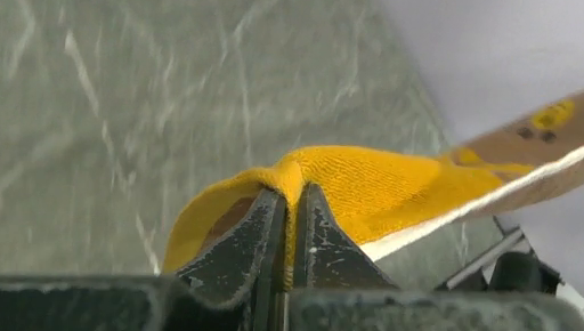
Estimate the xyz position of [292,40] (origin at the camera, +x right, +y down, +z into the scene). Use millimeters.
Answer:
(1, -193, 750)

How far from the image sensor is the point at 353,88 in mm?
787

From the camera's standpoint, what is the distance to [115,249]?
468mm

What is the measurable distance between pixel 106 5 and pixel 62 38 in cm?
7.8

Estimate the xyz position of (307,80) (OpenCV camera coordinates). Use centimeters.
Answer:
(2.4, -12.7, 72.8)

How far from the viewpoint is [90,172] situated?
48.4 cm

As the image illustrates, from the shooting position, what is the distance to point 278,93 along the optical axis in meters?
0.682

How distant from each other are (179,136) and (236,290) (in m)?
0.505

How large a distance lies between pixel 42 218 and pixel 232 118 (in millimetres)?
247

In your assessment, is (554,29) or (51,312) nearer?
(51,312)

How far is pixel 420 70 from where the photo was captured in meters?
0.943

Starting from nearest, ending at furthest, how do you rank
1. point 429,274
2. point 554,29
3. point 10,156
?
point 10,156, point 429,274, point 554,29

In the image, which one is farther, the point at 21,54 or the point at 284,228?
the point at 21,54

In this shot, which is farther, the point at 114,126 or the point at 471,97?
the point at 471,97

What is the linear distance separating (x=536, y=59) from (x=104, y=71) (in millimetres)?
674

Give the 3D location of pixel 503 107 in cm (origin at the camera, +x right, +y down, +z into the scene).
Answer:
(37.9, -10.3, 85.6)

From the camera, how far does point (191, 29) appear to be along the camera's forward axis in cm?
63.8

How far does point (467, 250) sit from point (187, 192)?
1.547ft

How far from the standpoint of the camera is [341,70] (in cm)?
79.1

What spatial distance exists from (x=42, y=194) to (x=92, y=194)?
0.043 meters

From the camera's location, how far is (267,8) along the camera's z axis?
748 millimetres

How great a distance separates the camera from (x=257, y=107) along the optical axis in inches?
25.50

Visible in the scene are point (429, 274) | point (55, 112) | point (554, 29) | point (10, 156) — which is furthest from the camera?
point (554, 29)
